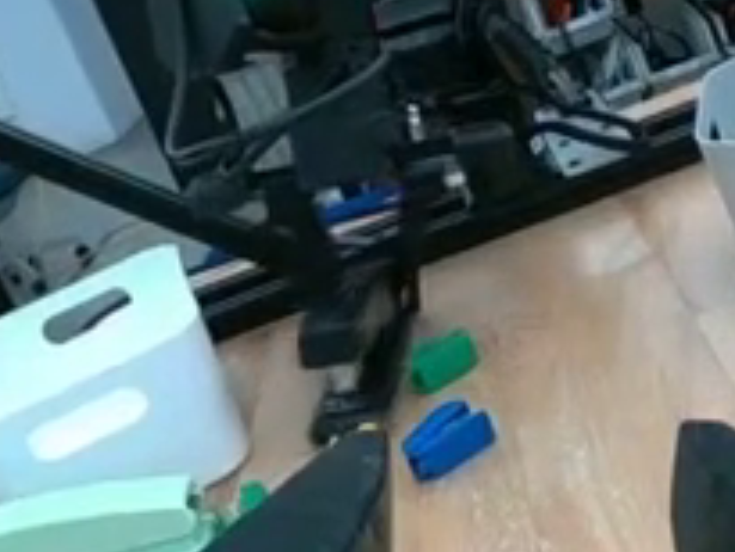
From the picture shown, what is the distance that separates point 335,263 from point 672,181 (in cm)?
22.3

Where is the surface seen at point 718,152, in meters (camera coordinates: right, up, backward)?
(0.153, 0.054, -0.498)

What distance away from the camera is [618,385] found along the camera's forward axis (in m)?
0.511

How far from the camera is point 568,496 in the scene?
44.6 centimetres

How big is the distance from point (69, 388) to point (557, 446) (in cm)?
23.3

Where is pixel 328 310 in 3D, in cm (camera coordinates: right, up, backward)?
(-2.1, -1.8, -63.5)

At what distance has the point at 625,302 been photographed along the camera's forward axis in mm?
582

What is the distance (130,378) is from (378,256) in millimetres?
174

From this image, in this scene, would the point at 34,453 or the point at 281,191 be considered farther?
the point at 281,191

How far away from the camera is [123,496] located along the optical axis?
513 mm

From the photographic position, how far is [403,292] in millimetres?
669

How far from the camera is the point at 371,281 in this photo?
0.656m

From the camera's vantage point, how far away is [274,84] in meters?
0.602

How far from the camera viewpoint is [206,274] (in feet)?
2.711

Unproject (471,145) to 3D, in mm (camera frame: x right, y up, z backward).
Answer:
(65, 81, -723)

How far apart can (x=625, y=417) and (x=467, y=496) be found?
2.91 inches

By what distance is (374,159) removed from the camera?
1.922 feet

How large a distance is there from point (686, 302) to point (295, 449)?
205mm

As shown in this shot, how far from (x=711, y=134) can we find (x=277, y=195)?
230 millimetres
